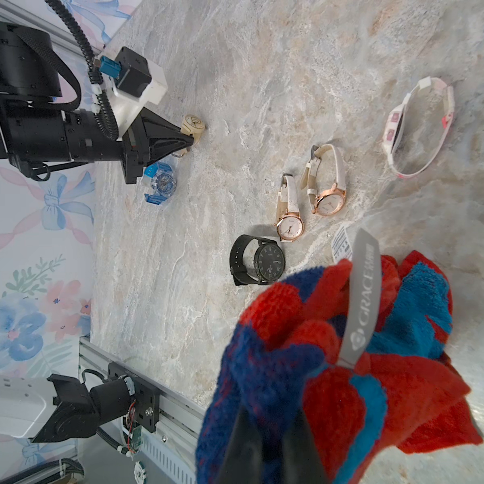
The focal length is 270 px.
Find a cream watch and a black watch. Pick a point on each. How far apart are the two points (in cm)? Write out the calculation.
Cream watch: at (327, 202), depth ≈ 26.6 cm
Black watch: at (268, 257), depth ≈ 30.2 cm
Gap in the image plane ≈ 7.9 cm
Depth gap = 30.2 − 26.6 = 3.6 cm
Total distance = √(gap in the image plane² + depth gap²) = √(7.9² + 3.6²) = 8.7 cm
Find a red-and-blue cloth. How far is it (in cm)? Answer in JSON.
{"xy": [290, 364], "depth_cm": 7.4}
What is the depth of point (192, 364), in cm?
41.9
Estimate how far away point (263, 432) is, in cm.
6.9
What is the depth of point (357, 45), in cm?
26.8
